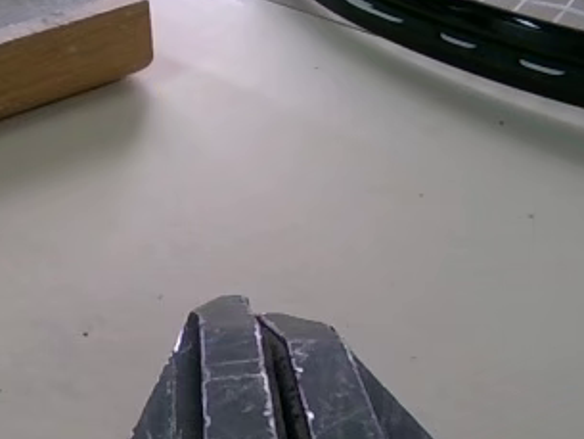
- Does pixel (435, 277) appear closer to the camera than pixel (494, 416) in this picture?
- Nope.
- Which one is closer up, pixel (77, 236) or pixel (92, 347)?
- Pixel (92, 347).
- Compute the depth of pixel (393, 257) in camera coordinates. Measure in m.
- ~0.171 meters.
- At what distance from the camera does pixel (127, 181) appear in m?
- ~0.189 meters.
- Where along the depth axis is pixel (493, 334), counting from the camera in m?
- ~0.154 meters.
